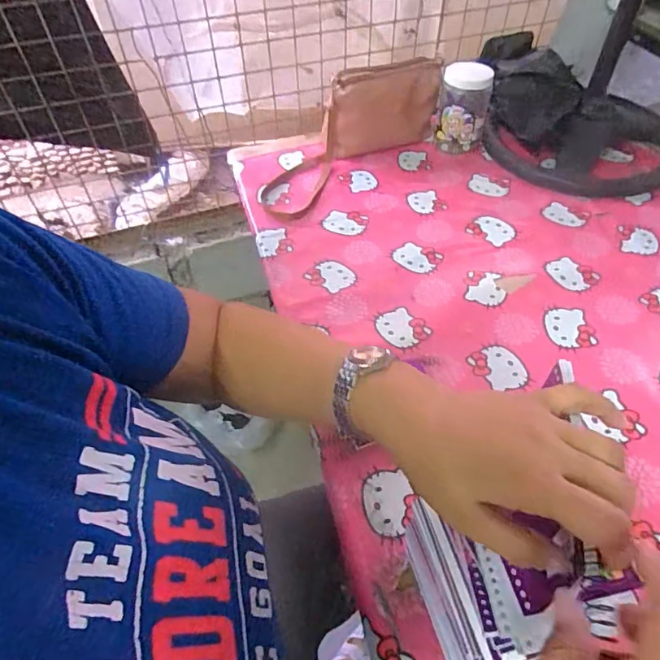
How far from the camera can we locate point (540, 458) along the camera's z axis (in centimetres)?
25.0

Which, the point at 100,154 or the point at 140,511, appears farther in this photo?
the point at 100,154

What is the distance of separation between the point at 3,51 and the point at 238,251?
0.588 m

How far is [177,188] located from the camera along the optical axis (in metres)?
1.141

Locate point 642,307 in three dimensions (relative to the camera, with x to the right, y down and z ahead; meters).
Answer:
(0.496, -0.035, 0.768)

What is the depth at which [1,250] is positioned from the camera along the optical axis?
0.818 ft

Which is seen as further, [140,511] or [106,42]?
[106,42]

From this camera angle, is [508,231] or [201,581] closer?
[201,581]

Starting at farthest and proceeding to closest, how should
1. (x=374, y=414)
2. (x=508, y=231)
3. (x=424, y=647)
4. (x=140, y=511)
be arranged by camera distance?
(x=508, y=231)
(x=424, y=647)
(x=374, y=414)
(x=140, y=511)

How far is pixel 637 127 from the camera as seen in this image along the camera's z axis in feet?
3.430

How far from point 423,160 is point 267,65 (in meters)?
0.382

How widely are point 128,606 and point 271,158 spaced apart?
0.975m

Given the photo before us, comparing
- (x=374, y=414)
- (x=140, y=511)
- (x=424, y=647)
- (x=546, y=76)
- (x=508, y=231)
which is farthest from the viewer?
(x=546, y=76)

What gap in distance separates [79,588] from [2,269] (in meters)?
0.159

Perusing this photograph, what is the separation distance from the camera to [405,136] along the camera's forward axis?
3.583ft

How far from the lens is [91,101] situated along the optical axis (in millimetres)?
944

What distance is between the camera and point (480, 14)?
1.060 meters

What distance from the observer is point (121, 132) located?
1004 mm

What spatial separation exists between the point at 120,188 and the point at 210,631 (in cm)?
105.7

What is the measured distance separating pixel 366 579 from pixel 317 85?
970mm

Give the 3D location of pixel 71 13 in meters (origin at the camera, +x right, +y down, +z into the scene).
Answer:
(-0.444, -0.543, 0.830)

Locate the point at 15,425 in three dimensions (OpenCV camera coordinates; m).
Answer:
(-0.143, 0.043, 0.220)

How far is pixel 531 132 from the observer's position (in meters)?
1.028
